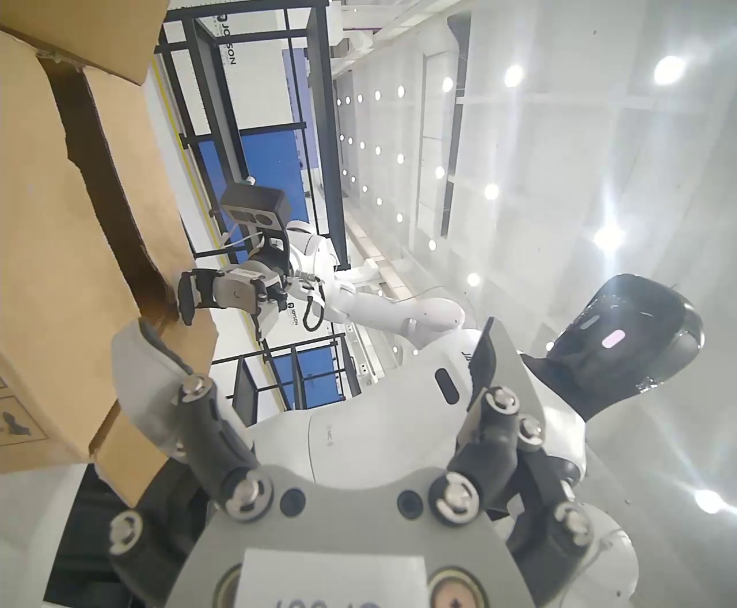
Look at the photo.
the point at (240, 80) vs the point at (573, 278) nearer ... the point at (240, 80)
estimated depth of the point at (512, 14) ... 3.40 m
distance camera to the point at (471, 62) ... 4.14 m
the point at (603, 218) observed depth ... 3.62 m
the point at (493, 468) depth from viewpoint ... 0.06 m
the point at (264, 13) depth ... 2.03 m
